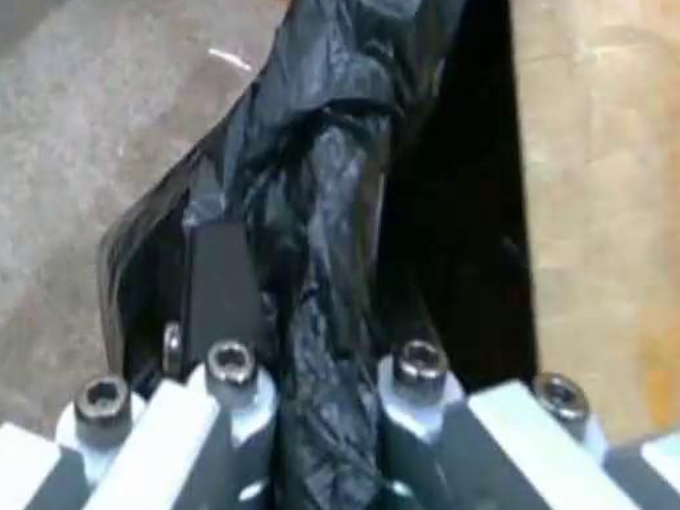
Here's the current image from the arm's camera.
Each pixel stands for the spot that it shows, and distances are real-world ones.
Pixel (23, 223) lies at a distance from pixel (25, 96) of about 12 cm.
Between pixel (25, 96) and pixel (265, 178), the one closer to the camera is pixel (265, 178).
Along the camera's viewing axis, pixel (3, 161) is 50 cm out.
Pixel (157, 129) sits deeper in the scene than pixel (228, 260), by 46 cm.
